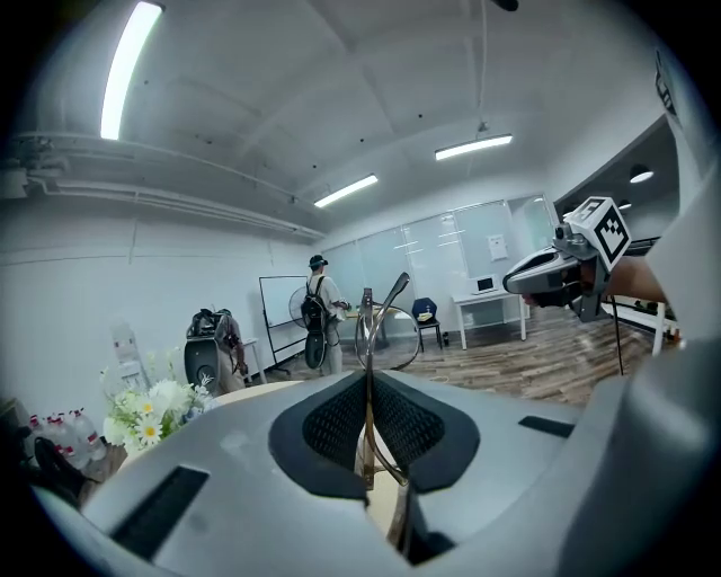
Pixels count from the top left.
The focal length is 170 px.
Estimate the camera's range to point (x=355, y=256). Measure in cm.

381.2 cm.

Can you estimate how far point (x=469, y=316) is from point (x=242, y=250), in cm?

425.5 cm.

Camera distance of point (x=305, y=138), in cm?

207.6 cm.

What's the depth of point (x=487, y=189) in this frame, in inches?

103.5 in.

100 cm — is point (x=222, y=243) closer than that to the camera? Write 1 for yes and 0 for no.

0

